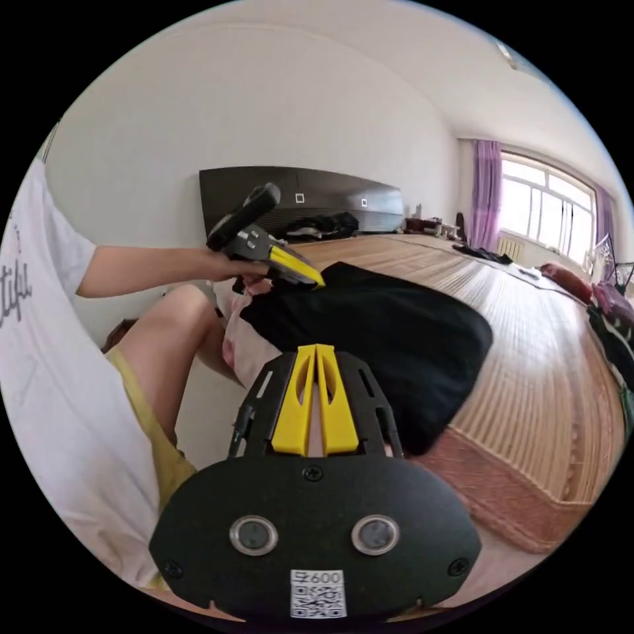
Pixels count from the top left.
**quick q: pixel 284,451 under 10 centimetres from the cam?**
yes

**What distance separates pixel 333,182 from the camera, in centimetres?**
164.6 centimetres

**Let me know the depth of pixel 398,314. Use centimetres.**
29.6 centimetres

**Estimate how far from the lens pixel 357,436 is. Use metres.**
0.061 metres

